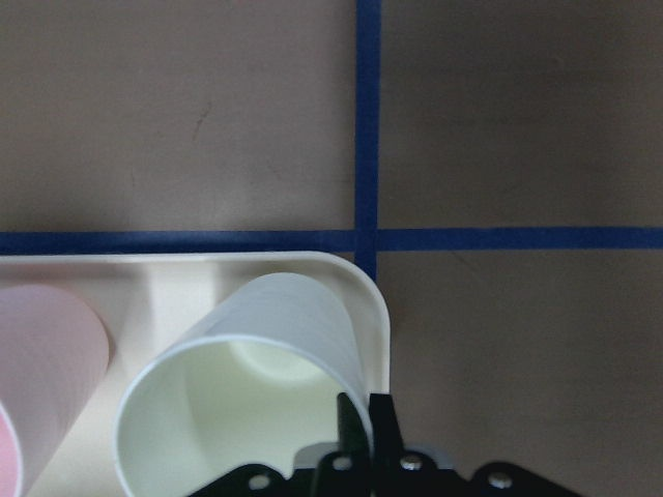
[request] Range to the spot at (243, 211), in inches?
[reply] 8.1 inches.
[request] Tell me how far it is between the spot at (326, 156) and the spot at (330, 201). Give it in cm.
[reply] 1.9 centimeters.
